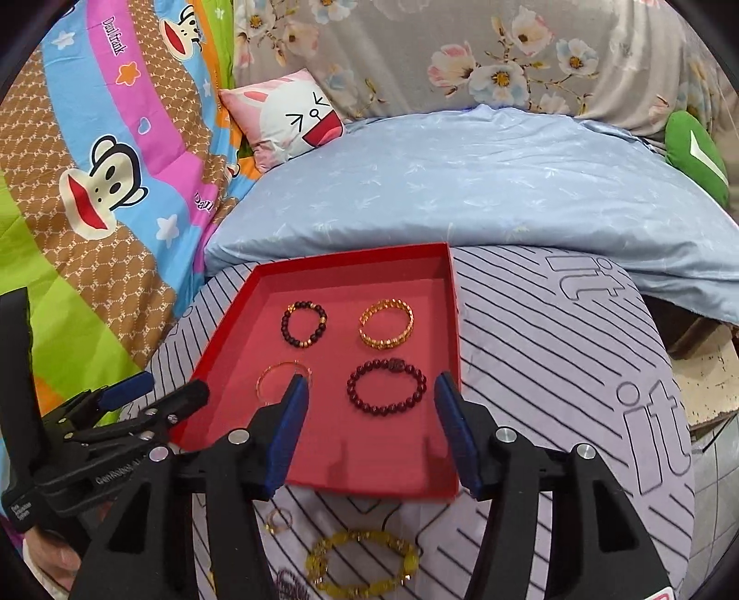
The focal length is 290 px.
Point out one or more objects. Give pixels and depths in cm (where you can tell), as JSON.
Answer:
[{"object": "green cushion", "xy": [698, 153]}, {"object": "gold cuff", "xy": [387, 324], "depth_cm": 29.0}, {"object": "pink pillow", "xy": [287, 116], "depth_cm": 71.0}, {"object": "black bead bracelet", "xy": [304, 324]}, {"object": "yellow bead bracelet", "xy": [360, 563]}, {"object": "striped grey cushion", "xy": [554, 369], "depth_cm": 20.6}]

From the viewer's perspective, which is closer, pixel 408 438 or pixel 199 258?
pixel 408 438

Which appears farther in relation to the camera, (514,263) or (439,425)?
(514,263)

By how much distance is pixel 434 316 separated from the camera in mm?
283

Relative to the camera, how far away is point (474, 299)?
0.934 feet

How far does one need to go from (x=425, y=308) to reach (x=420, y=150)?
0.465m

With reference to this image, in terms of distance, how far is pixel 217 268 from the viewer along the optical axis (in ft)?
1.659

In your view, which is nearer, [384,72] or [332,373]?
[332,373]

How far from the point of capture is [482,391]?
21.4cm

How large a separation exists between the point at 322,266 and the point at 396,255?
89 mm

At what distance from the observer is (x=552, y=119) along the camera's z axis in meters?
0.653

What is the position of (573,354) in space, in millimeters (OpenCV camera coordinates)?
(183, 40, 210)

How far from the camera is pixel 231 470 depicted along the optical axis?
61 millimetres

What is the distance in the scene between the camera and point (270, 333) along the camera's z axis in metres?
0.320

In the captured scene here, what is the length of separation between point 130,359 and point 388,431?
39.5 centimetres

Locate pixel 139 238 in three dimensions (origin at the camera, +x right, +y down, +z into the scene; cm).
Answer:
(-38.9, -12.1, 35.3)

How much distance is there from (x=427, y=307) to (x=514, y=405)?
0.136 m

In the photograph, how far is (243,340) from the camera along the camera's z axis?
0.312 metres
